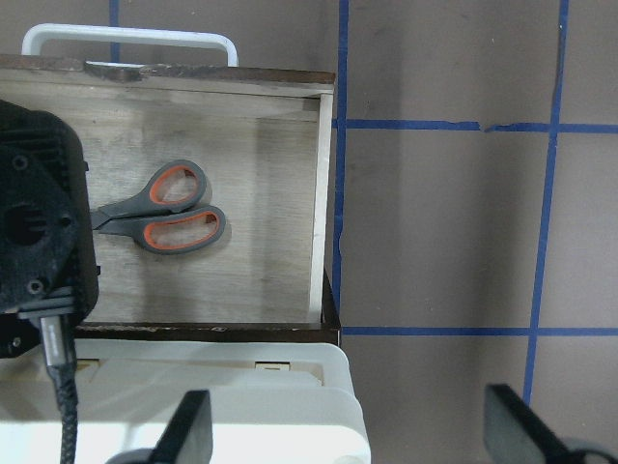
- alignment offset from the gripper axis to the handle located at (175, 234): 5.2 inches to the left and 1.3 inches up.
